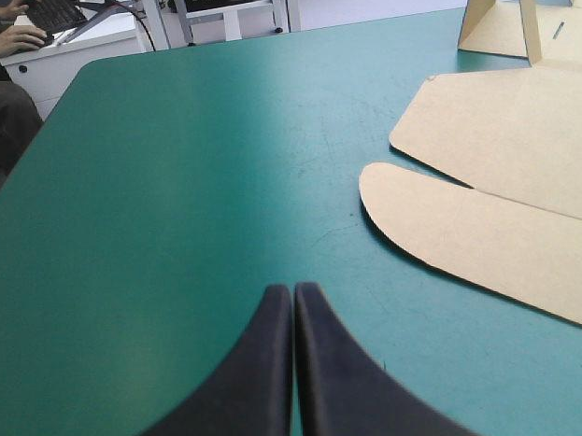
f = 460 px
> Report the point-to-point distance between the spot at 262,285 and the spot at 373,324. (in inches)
About 3.4 inches apart.
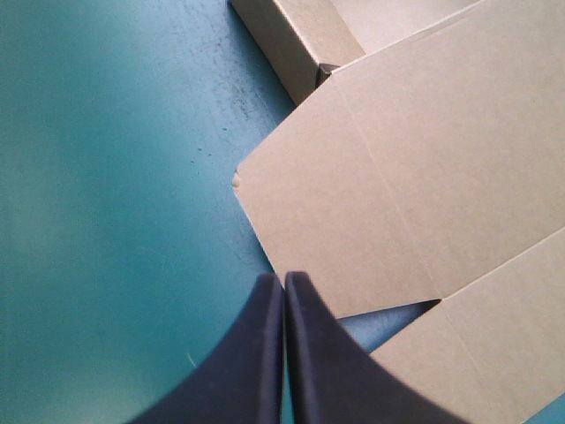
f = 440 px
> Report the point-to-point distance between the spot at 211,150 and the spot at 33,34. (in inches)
About 8.4 inches apart.
